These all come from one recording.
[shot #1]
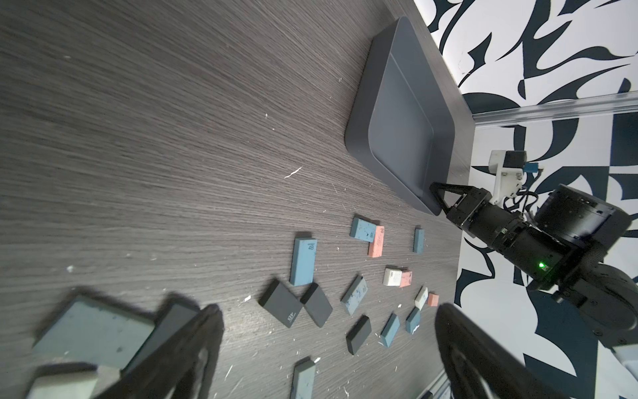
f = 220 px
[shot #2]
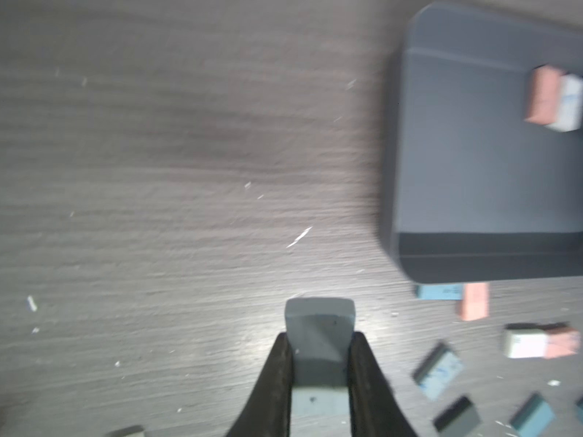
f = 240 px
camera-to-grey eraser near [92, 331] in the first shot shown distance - 0.125 m.
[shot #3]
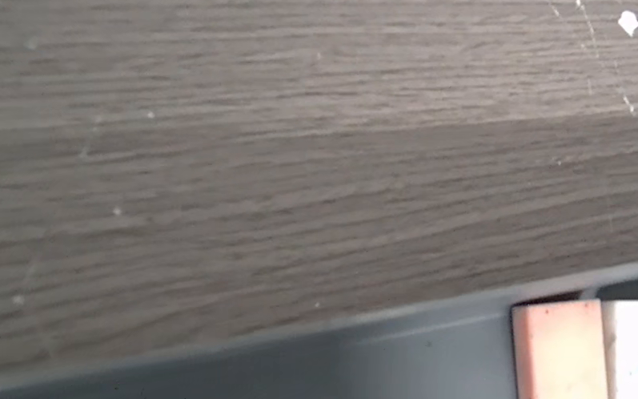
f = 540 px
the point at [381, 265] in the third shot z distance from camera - 0.134 m.
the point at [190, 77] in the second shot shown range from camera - 0.179 m.
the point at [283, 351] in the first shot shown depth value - 0.231 m.
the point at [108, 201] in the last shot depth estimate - 0.125 m.
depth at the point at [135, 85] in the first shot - 0.137 m.
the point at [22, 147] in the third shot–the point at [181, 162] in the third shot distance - 0.028 m.
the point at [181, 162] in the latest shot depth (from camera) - 0.129 m.
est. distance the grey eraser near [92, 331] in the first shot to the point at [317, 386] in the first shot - 0.242 m.
